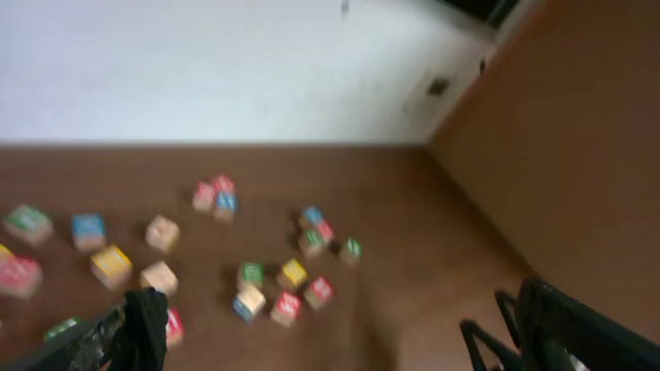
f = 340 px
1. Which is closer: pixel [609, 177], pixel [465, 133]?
pixel [609, 177]
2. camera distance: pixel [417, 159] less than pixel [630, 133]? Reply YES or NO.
NO
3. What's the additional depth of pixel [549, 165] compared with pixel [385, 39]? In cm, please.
about 15 cm
